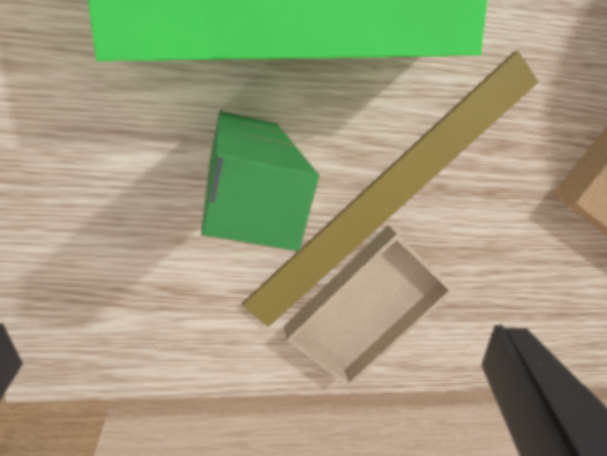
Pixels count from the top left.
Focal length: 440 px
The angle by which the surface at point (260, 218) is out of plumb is 90 degrees.
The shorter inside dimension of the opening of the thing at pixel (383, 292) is 6.1cm.
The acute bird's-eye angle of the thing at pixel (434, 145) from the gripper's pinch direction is 43 degrees.
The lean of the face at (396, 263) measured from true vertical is 90 degrees.
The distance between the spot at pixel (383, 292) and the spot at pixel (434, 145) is 11.5cm.
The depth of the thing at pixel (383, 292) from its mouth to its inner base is 1.5cm.
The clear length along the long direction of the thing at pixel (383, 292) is 10.3cm.
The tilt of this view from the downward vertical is 24 degrees.
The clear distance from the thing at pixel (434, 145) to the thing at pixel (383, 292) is 0.6cm.
